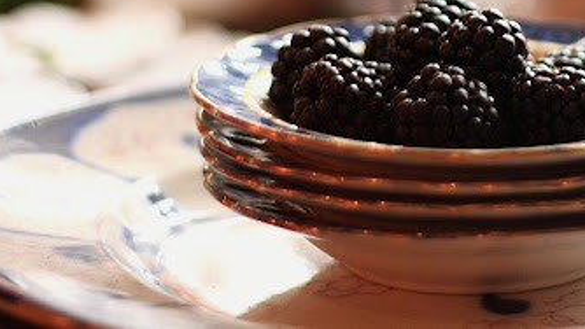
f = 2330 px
Is the separation between the stacked plate at pixel <480, 184> and the camera under 30 cm? Yes or no?
No
Give me the depth of the berry cluster. (in cm)
48.4 cm
How far back from the lens is the blackberry at pixel <445, 111>? (in cm)
47.9 cm
please estimate depth for the point at <493, 135>
(in cm)
48.8 cm
